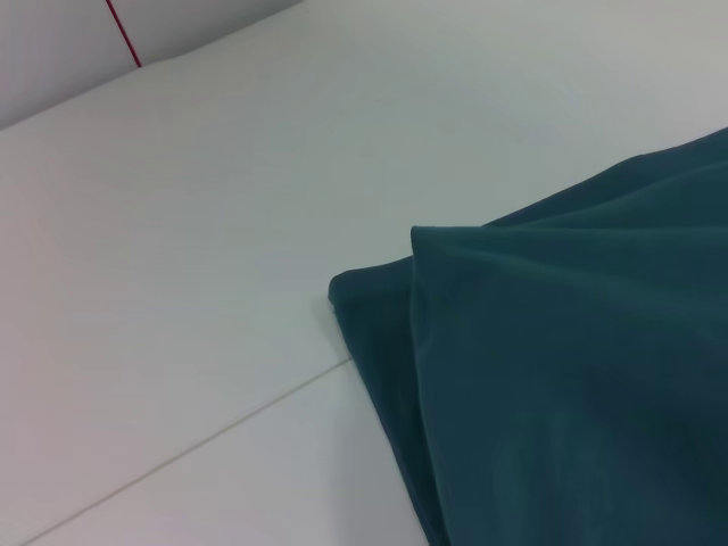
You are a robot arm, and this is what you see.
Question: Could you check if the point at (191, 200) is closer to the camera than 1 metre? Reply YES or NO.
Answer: YES

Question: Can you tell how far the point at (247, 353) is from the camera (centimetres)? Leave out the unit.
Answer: 35.0

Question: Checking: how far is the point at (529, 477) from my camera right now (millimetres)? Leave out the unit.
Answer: 250

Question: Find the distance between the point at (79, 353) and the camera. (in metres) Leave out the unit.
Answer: 0.393

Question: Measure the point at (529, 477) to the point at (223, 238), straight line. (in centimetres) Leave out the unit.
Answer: 26.3

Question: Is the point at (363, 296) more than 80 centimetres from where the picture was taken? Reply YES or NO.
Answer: NO

